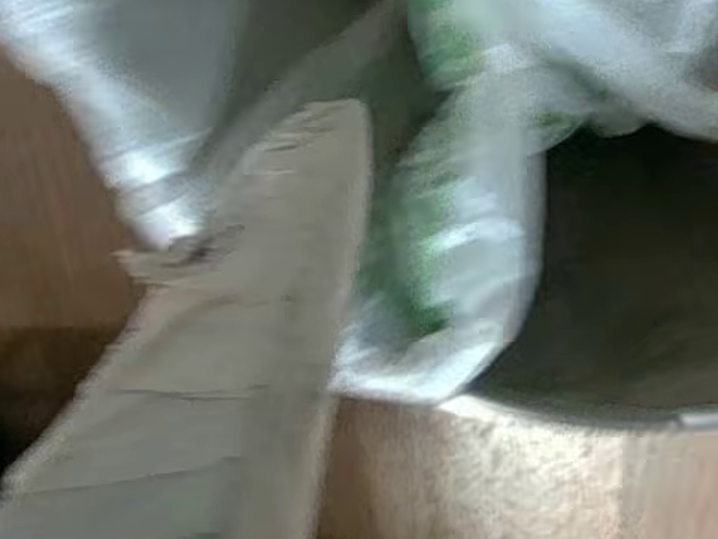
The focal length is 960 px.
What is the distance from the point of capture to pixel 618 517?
0.59 metres

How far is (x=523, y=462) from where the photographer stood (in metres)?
0.58

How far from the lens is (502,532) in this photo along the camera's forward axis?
0.61 metres

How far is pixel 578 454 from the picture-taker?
0.57 m

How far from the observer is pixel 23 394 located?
1.885 feet

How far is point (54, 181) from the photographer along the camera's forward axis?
1.648ft
